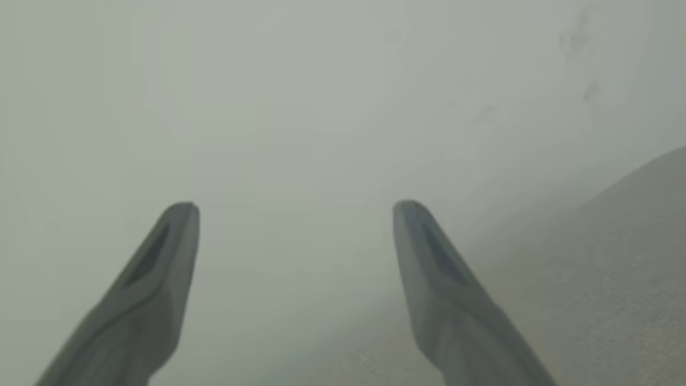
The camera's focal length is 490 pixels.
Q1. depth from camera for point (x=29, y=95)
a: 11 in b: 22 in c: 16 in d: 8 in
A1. c

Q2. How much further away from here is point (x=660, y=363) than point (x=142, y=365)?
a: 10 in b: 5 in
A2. a

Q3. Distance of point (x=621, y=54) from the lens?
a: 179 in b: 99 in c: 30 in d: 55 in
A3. c

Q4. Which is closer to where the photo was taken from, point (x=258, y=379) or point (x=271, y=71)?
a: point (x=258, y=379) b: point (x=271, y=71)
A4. b

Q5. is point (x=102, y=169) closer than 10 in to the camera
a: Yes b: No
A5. b

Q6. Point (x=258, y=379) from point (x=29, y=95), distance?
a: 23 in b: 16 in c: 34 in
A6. b

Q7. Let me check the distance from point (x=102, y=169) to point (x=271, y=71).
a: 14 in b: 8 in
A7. b

